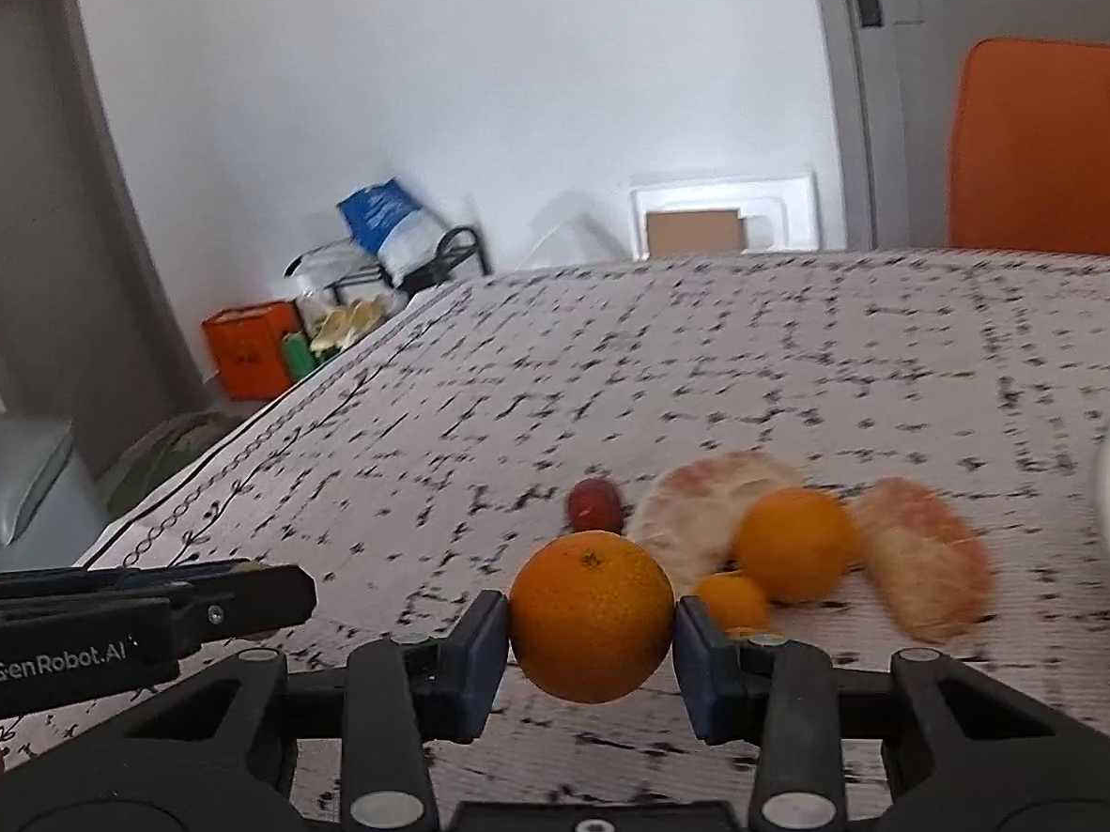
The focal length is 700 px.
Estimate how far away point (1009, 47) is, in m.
0.555
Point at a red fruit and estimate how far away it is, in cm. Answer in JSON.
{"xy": [593, 504], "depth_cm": 25.1}
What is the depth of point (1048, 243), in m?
0.569
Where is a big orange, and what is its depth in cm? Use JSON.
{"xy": [593, 607], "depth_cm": 12.5}
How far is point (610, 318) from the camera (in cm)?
44.4
